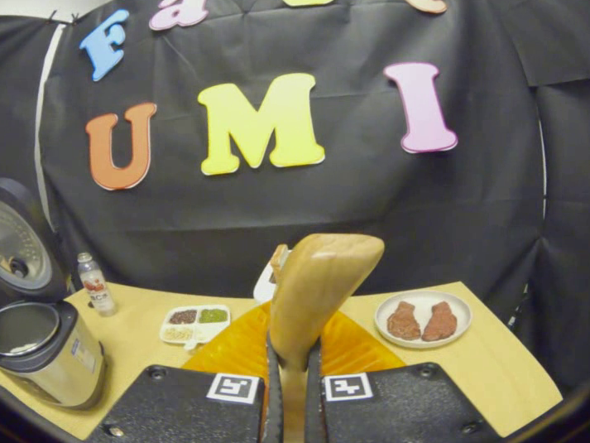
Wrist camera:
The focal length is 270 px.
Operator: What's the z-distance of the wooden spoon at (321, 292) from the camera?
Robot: 9 cm
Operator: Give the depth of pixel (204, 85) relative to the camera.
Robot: 69 cm
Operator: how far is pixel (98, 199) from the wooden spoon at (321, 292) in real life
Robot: 95 cm
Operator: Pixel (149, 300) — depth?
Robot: 63 cm
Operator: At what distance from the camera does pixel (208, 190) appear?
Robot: 73 cm
